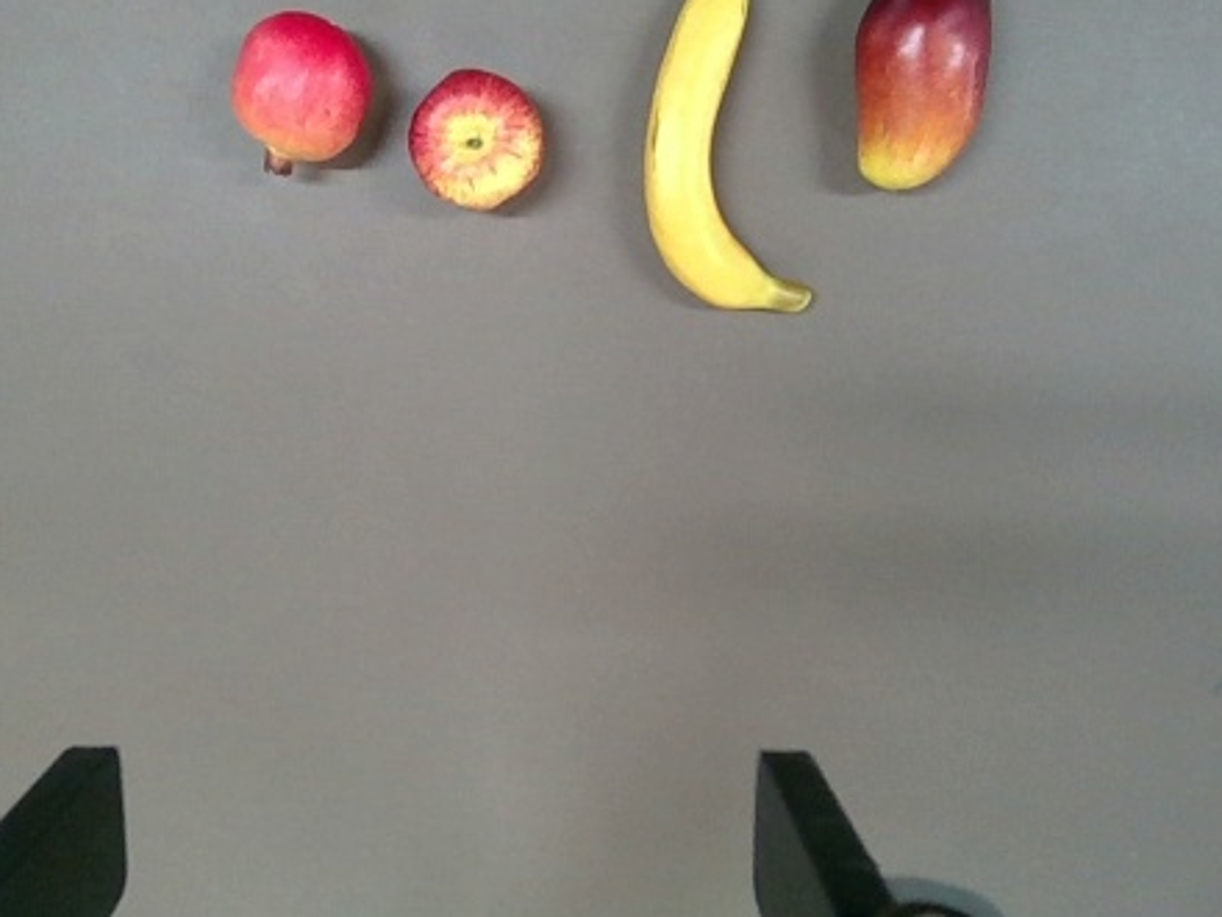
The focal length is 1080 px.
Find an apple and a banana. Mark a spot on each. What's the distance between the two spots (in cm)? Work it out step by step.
Apple: at (476, 140), depth: about 57.0 cm
Banana: at (698, 140), depth: about 58.3 cm
Offset across the image: about 12.0 cm
Depth offset = 58.3 - 57.0 = 1.3 cm
Distance = sqrt(offset across the image^2 + depth offset^2) = sqrt(12.0^2 + 1.3^2) = 12.1 cm
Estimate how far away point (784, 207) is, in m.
0.617
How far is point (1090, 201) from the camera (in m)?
0.597
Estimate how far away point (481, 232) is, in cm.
63.8
